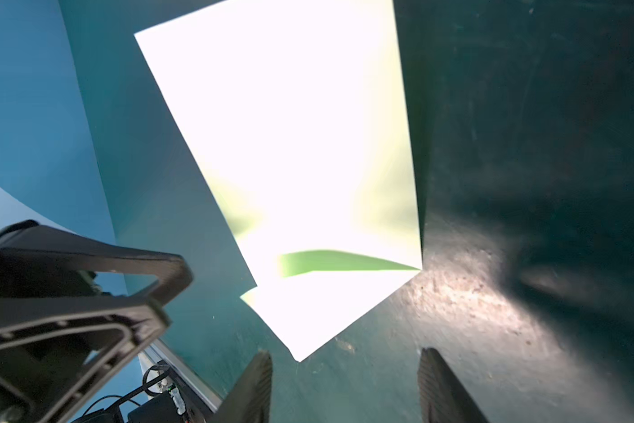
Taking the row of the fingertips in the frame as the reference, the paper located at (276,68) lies above it.
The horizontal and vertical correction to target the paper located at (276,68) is 23 millimeters left and 76 millimeters up.
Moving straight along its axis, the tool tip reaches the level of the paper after 69 millimeters.
